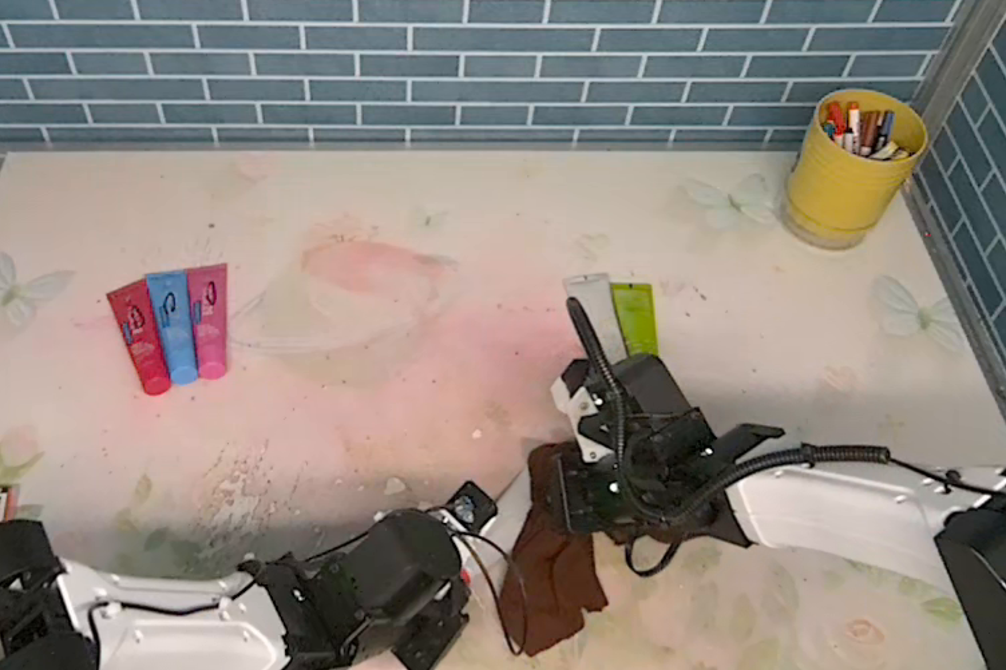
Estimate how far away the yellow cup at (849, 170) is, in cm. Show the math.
Physical span ≈ 11.7 cm
Endpoints: (795, 152), (903, 188)
Apparent span = sqrt((903 - 795)^2 + (188 - 152)^2) = 114 px
Focal length ≈ 980 px
Distance from the camera = focal length * physical span / apparent span = 980 * 11.7 / 114 = 100.6 cm
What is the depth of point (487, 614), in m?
0.872
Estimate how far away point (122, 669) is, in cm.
49.1
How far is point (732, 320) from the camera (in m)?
1.076
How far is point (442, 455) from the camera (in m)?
0.975
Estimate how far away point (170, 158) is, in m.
1.238
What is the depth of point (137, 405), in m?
1.006
